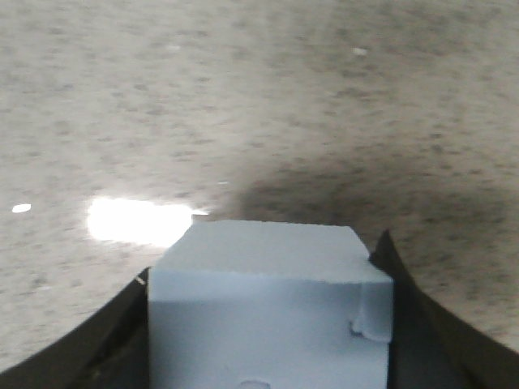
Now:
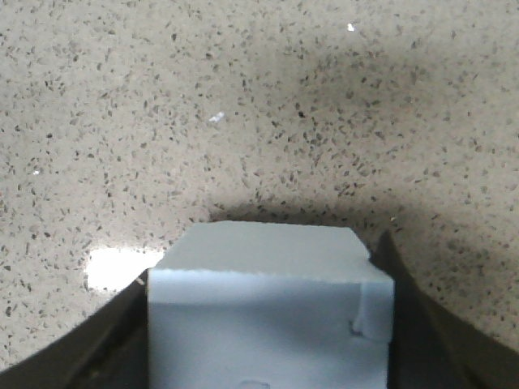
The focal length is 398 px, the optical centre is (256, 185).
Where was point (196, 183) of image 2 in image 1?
[53, 146]
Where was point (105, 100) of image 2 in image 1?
out of view
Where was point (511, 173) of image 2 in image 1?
[324, 146]
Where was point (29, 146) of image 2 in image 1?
out of view
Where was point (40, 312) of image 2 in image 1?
out of view
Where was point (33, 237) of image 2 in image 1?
out of view
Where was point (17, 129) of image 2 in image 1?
out of view
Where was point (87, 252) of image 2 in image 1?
out of view
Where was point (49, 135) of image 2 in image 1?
out of view
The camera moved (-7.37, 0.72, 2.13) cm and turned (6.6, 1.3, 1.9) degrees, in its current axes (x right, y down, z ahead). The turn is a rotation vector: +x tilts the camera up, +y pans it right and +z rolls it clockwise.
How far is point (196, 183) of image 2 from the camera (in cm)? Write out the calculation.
In image 1: (53, 146)
Lens distortion: small
With the camera's turn undone = (53, 146) rotated by (-6.6, -1.3, -1.9) degrees = (42, 199)
Parallax in x = 42 − 196 = -154 px
Pixels from centre = 42 − 256 = -214 px
Depth = (focal length × move right − pixels from centre × move ahead) ÷ parallax = (398 × (-7.37) − (-214) × 2.13) ÷ (-154) = (-2933.26 − (-455.82)) ÷ (-154) = -2477.44 ÷ (-154) = 16.1 cm
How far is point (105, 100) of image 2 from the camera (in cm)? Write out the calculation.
In image 1: out of view, so can't triangulate
Depth by eye ≈ 16.6 cm
